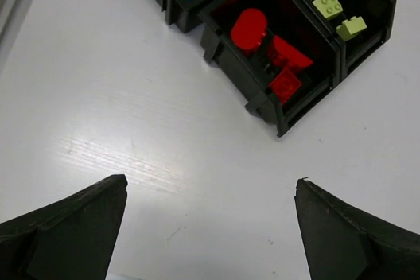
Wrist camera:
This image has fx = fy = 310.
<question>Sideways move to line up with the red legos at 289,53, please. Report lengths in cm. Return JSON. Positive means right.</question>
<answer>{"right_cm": 9.5}</answer>
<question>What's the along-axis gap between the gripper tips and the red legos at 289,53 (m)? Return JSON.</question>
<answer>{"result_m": 0.289}</answer>
